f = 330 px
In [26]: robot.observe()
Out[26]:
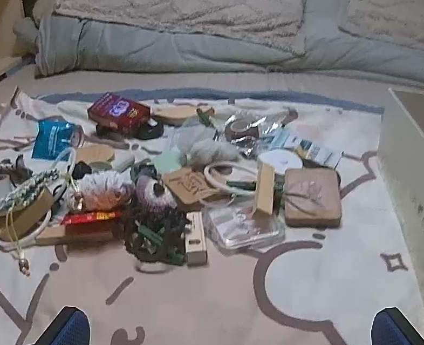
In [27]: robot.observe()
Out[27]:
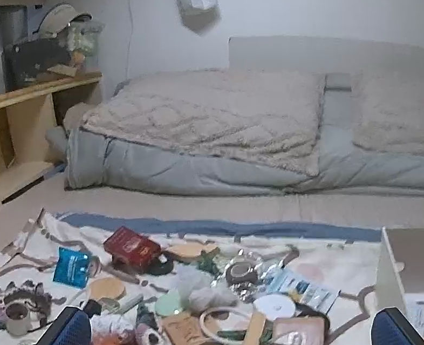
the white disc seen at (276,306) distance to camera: 0.399m
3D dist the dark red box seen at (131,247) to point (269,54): 0.861m
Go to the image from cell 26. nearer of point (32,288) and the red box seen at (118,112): point (32,288)
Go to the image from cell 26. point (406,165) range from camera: 0.313m
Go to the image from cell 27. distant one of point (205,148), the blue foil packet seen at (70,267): point (205,148)
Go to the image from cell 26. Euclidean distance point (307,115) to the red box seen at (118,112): 0.278m
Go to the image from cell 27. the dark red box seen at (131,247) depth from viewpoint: 0.520m
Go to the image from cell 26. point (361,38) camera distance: 0.709m
